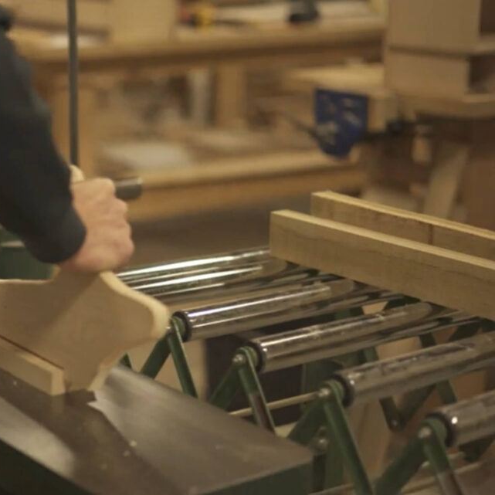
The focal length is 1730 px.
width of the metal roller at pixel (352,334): 0.04 m
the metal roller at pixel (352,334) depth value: 2.04 m
